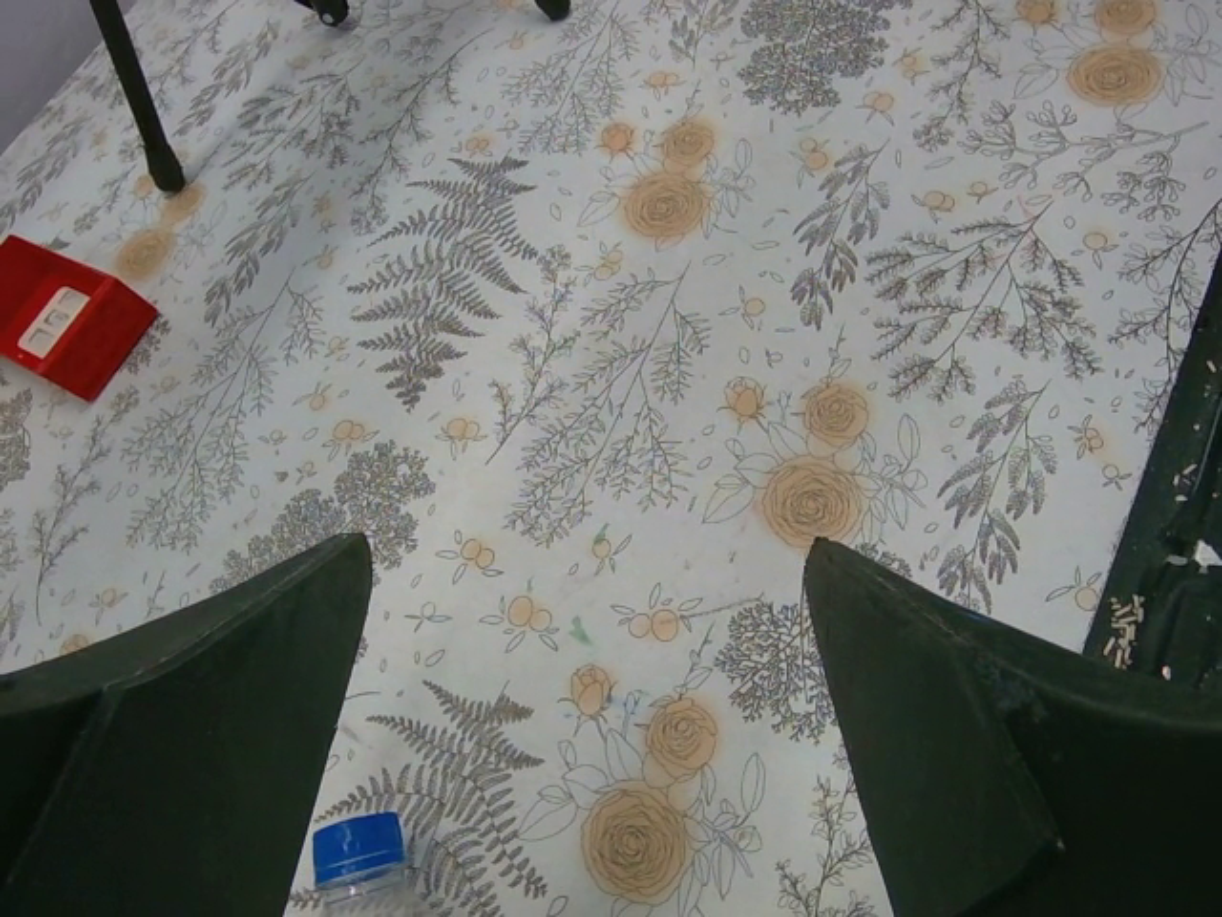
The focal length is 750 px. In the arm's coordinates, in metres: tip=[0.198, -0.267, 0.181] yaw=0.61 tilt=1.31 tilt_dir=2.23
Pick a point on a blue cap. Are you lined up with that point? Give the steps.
Blue cap: pixel (367, 841)
Where the gripper would land if lowered straight down: (672, 679)
Gap right in the image ≈ -0.102 m
Gap up in the image ≈ -0.057 m
Image right, in the arm's axes = (cos(yaw), sin(yaw)) = (cos(0.61), sin(0.61)) = (0.820, 0.573)
Image up, in the arm's axes = (-sin(yaw), cos(yaw)) = (-0.573, 0.820)
Move = gap right × image right + gap up × image up = -0.102 × (0.820, 0.573) + (-0.057) × (-0.573, 0.820) = (-0.051, -0.105) m
Target = tip + move = (0.198, -0.267) + (-0.051, -0.105) = (0.147, -0.372) m
Distance to move = √((-0.051)² + (-0.105)²) = 0.117 m
Lined up (within 0.02 m)? 0.117 ≥ 0.02, so no
